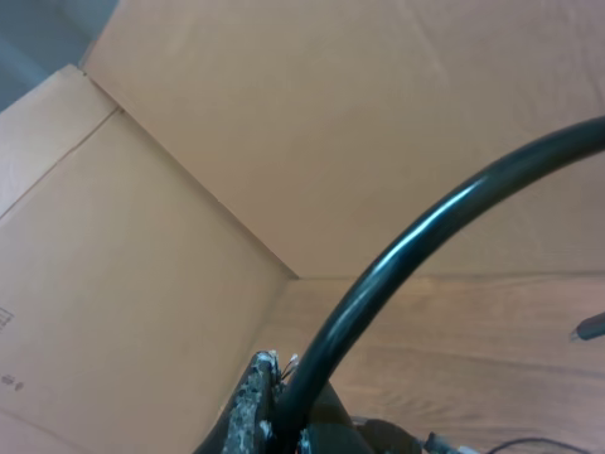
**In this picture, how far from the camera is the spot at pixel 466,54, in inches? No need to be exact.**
Approx. 19 inches

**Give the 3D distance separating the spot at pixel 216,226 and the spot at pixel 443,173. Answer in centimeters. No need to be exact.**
Approx. 68 centimeters

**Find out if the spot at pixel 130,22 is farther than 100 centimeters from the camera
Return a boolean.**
False

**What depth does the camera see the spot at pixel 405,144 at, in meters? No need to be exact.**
Approx. 0.62 meters

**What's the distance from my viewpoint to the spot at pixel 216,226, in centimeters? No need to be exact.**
Approx. 113 centimeters

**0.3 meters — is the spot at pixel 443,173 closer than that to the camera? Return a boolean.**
False

